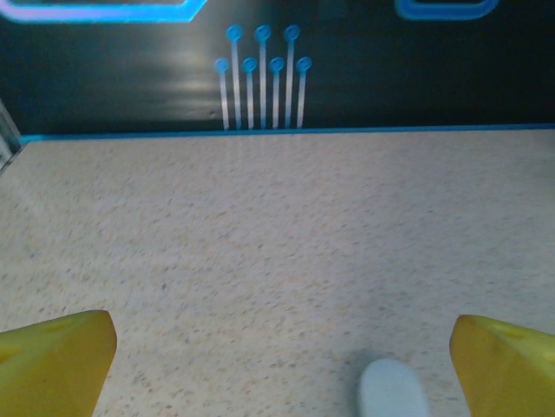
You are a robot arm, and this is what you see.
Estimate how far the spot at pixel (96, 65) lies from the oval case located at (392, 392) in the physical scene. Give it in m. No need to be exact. 0.49
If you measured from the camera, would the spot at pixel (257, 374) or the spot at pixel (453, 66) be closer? spot at pixel (257, 374)
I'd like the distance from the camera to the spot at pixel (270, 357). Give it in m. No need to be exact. 0.26
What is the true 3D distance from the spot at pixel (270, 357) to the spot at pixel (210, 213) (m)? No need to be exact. 0.17
